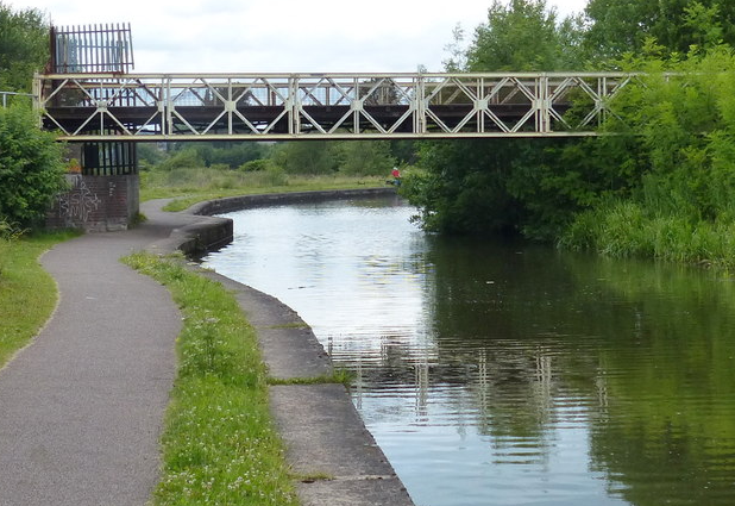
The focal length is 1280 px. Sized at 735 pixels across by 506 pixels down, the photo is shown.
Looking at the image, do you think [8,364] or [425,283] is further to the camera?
[425,283]

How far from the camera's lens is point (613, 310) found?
19122mm

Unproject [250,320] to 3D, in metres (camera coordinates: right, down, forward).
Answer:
(-1.42, 0.82, 15.45)

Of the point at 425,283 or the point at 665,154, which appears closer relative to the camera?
the point at 425,283

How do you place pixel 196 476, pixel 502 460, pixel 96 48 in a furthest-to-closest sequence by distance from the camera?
1. pixel 96 48
2. pixel 502 460
3. pixel 196 476

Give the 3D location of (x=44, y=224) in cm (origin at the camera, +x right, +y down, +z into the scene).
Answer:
(-786, -70, 3085)

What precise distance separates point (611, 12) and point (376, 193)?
25.4 meters

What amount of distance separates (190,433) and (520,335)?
889cm

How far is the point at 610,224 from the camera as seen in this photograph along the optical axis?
31.1 metres

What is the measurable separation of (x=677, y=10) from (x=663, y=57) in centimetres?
204

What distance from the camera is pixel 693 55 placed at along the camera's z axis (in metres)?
34.1

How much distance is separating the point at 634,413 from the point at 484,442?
174 cm

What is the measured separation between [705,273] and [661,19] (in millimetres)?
19647

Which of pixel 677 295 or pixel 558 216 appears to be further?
pixel 558 216

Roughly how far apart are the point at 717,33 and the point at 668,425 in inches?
1129

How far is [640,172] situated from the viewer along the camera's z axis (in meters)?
33.4

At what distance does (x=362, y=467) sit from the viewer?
8106mm

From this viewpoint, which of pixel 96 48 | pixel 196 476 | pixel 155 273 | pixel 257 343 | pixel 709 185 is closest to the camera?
pixel 196 476

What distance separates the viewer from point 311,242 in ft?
116

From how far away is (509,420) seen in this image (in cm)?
1139

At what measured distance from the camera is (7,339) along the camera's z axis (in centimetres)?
1282

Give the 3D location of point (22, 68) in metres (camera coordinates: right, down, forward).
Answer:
(-16.01, -8.55, 58.73)

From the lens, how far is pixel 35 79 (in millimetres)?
32383
